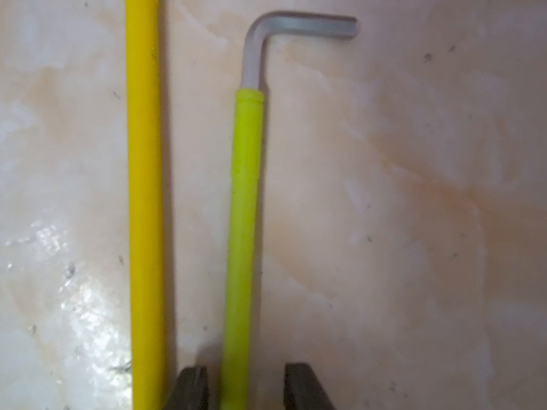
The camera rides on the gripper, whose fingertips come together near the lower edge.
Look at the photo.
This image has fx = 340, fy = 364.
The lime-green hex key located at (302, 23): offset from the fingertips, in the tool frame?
1.7 cm right / 8.6 cm up / 4.7 cm forward

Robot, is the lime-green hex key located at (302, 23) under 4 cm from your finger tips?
No

